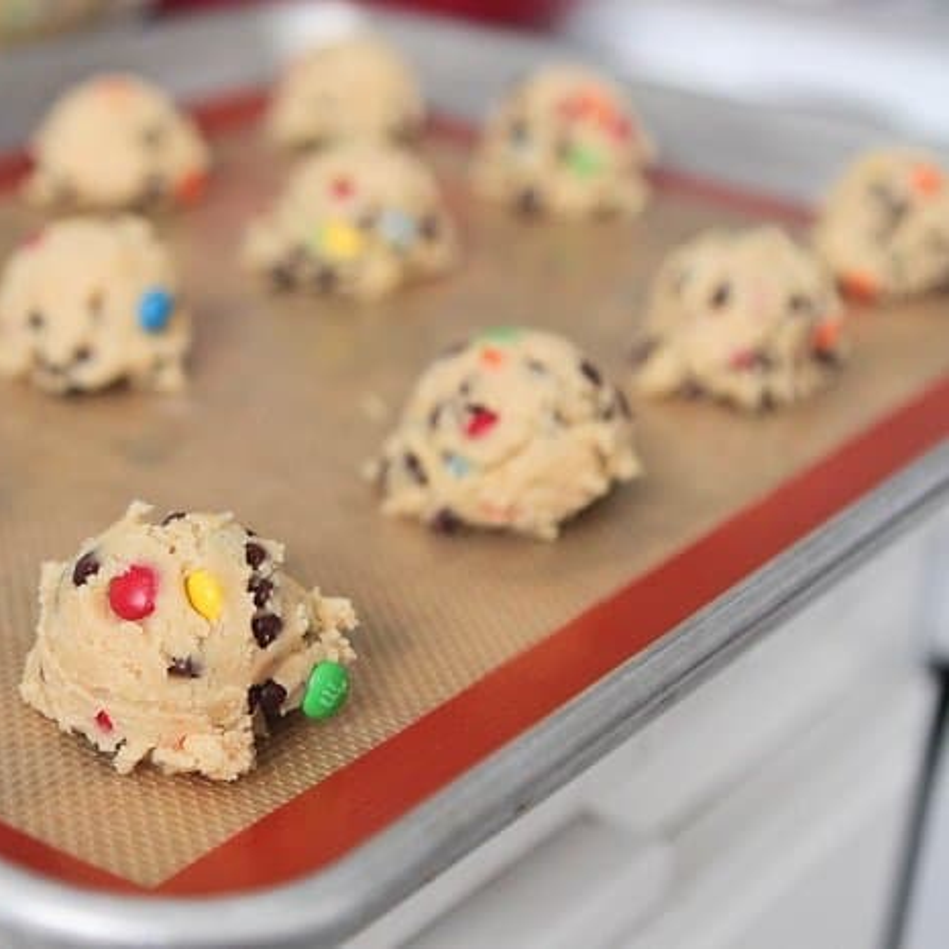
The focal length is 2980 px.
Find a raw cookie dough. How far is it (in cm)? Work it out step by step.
Pixel: (182, 642)
Opposite edges: (39, 638), (353, 650)
Apparent span = √((353 - 39)² + (650 - 638)²) = 314 px
Actual span ≈ 4.9 cm
Depth = focal length · actual span / apparent span = 2980 · 4.9 / 314 = 46.5 cm
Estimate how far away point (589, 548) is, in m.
0.537
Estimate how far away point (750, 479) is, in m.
0.563
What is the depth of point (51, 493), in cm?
55.7
